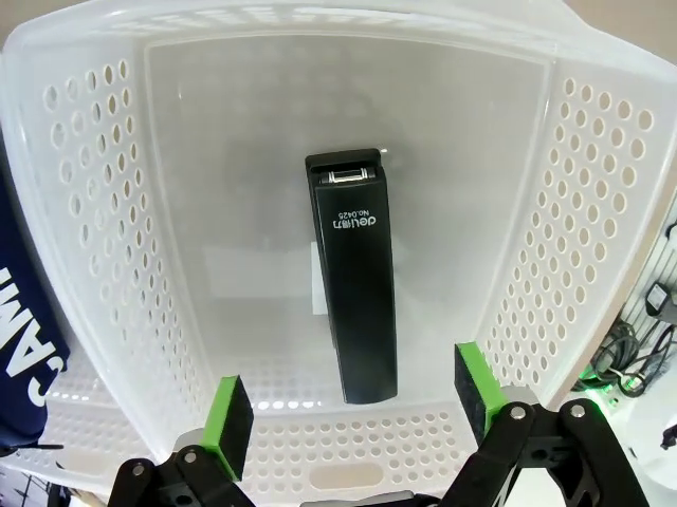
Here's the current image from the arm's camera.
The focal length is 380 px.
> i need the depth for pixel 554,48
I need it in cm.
13.1
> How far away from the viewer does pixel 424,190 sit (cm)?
18.1
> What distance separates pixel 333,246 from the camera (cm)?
14.5
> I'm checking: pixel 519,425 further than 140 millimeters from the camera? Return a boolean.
false
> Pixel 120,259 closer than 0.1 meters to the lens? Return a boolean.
false
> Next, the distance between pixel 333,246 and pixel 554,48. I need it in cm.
13.1
